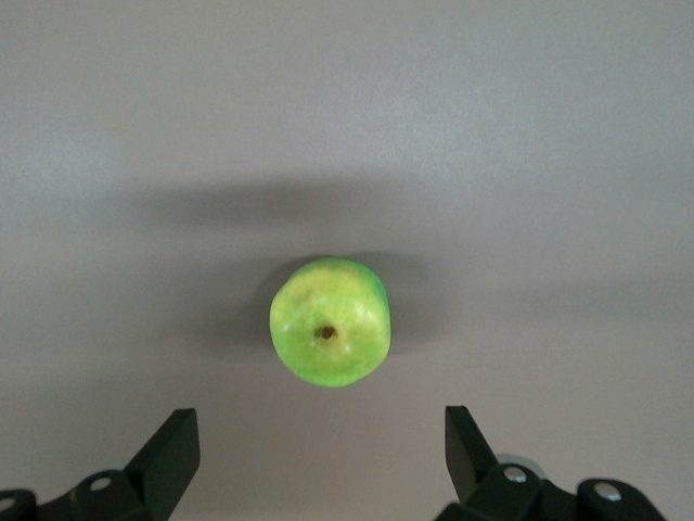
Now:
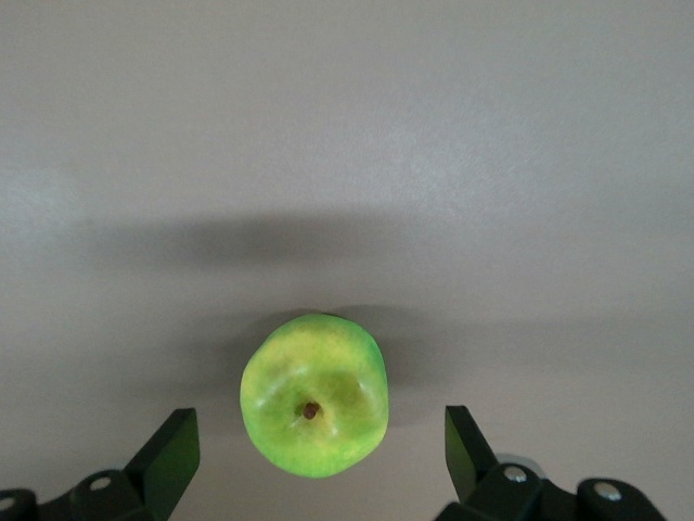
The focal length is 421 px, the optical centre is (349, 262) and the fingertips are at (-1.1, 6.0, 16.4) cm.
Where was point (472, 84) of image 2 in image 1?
[468, 56]
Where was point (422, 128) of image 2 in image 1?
[423, 97]
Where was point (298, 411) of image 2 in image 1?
[317, 333]
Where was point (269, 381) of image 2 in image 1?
[294, 309]
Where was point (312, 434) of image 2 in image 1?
[329, 351]
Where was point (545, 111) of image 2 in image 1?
[532, 81]
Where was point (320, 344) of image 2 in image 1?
[335, 279]
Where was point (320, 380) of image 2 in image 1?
[335, 308]
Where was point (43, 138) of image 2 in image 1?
[94, 105]
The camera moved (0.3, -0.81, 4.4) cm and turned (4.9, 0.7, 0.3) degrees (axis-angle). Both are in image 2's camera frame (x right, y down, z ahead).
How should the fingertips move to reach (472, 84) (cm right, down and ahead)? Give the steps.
Match in image 1: (468, 56)
Lens distortion: small
Without the rotation = (468, 56) rotated by (-4.9, -0.7, -0.3) degrees = (457, 99)
Parallax in x = 457 - 472 = -15 px
Pixels from centre = 457 - 349 = 108 px
Depth = (focal length * move right - pixels from centre * move ahead) / parallax = (421 * 0.3 - 108 * 4.4) / (-15) = (126.3 - 475.2) / (-15) = -348.9 / (-15) = 23.3 cm
Right of the camera = (x - centre x) * depth / focal length = (472 - 349) * 23.3 / 421 = 6.8 cm
Down from the camera = (y - centre y) * depth / focal length = (84 - 262) * 23.3 / 421 = -9.9 cm
Offset = (right, down, depth) - fingertips = (6.8, -9.9, 23.3) - (-1.1, 6.0, 16.4) = (7.9, -15.9, 6.9) cm
Between the fingers? no
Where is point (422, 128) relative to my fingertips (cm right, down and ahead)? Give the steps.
Match in image 1: (423, 97)
Lens distortion: small
Without the rotation = (423, 97) rotated by (-4.9, -0.7, -0.3) degrees = (415, 137)
Parallax in y = 137 - 128 = 9 px, too small to triangulate
Estimated depth ≈ 24.4 cm
Right of the camera = (x - centre x) * depth / focal length = (422 - 349) * 24.4 / 421 = 4.2 cm
Down from the camera = (y - centre y) * depth / focal length = (128 - 262) * 24.4 / 421 = -7.8 cm
Offset = (right, down, depth) - fingertips = (4.2, -7.8, 24.4) - (-1.1, 6.0, 16.4) = (5.3, -13.8, 8.0) cm
Between the fingers? no
